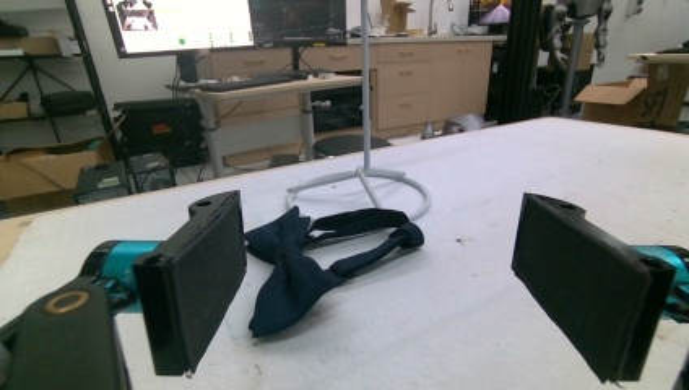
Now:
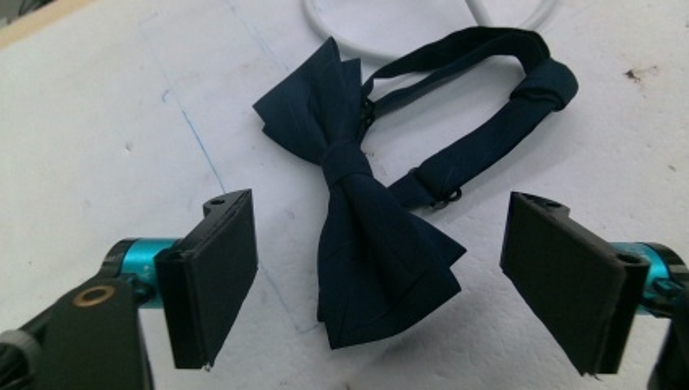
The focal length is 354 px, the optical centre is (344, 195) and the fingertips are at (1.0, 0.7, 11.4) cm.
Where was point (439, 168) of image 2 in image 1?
[343, 262]
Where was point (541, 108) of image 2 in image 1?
[399, 238]
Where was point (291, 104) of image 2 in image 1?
[266, 231]
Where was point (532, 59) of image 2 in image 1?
[401, 224]
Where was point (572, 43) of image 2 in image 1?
[430, 227]
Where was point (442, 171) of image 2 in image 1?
[344, 263]
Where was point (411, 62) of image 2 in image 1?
[336, 219]
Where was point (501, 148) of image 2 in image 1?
[378, 254]
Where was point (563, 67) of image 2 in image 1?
[414, 225]
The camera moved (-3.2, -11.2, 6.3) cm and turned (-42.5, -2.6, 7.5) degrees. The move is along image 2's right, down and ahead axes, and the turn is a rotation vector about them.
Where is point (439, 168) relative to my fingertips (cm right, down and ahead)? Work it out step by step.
Same point in image 1: (343, 262)
Lens distortion: small
Corrected for the turn = (343, 262) rotated by (42.5, 2.6, -7.5) degrees = (351, -25)
Shift in y = -25 − 168 = -193 px
Pixels from centre = -25 − 195 = -220 px
Depth = (focal length × move down − pixels from centre × move ahead) ÷ shift = (354 × (-11.2) − (-220) × 6.3) ÷ (-193) = (-3964.8 − (-1386)) ÷ (-193) = -2578.8 ÷ (-193) = 13.4 cm
Right of the camera = (x − centre x) × depth ÷ focal length = (439 − 344) × 13.4 ÷ 354 = 3.6 cm
Down from the camera = (y − centre y) × depth ÷ focal length = (168 − 195) × 13.4 ÷ 354 = -1.0 cm
From the fingertips = (right, down, depth) − fingertips = (3.6, -1.0, 13.4) − (1.0, 0.7, 11.4) = (2.6, -1.7, 2.0) cm
Is that point where the fingertips would close? no
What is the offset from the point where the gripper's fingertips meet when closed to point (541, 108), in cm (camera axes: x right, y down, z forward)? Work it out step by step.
Same point in image 1: (399, 238)
Lens distortion: small
Corrected for the turn = (399, 238) rotated by (42.5, 2.6, -7.5) degrees = (417, -71)
Shift in y = -71 − 108 = -179 px
Pixels from centre = -71 − 195 = -266 px
Depth = (focal length × move down − pixels from centre × move ahead) ÷ shift = (354 × (-11.2) − (-266) × 6.3) ÷ (-179) = (-3964.8 − (-1675.8)) ÷ (-179) = -2289 ÷ (-179) = 12.8 cm
Right of the camera = (x − centre x) × depth ÷ focal length = (541 − 344) × 12.8 ÷ 354 = 7.1 cm
Down from the camera = (y − centre y) × depth ÷ focal length = (108 − 195) × 12.8 ÷ 354 = -3.1 cm
From the fingertips = (right, down, depth) − fingertips = (7.1, -3.1, 12.8) − (1.0, 0.7, 11.4) = (6.1, -3.8, 1.4) cm
Is that point where the fingertips would close? no
